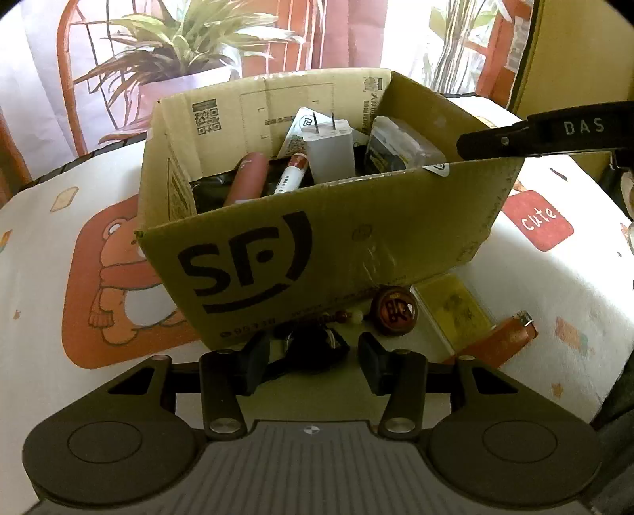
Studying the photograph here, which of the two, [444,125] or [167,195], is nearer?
[167,195]

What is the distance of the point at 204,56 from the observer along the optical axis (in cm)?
33.2

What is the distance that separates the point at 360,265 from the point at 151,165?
0.376 ft

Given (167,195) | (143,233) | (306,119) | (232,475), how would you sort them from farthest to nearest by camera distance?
1. (306,119)
2. (167,195)
3. (143,233)
4. (232,475)

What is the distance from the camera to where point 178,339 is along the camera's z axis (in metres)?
0.17

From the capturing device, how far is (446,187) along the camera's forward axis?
124mm

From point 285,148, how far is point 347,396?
7.79 inches

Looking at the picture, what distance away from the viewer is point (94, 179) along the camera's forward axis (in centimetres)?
29.2

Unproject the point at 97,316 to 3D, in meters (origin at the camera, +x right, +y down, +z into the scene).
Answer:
(-0.160, 0.036, 0.178)

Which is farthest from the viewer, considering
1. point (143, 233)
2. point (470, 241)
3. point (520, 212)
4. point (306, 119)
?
point (520, 212)

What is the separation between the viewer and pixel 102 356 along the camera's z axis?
159 millimetres

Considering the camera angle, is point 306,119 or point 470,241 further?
point 306,119

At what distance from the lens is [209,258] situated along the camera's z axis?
10.5 cm

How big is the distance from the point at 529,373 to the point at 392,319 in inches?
4.40

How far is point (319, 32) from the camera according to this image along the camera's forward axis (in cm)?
35.8

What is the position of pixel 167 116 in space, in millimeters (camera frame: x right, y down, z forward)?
(-107, -112, 180)

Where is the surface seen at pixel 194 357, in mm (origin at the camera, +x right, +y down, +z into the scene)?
(-71, 54, 164)

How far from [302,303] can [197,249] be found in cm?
7.0

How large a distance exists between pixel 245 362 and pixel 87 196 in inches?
12.63

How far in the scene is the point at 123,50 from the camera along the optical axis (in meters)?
0.27

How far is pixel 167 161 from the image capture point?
0.15 meters

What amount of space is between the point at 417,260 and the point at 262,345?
102mm

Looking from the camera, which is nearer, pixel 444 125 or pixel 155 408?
pixel 155 408
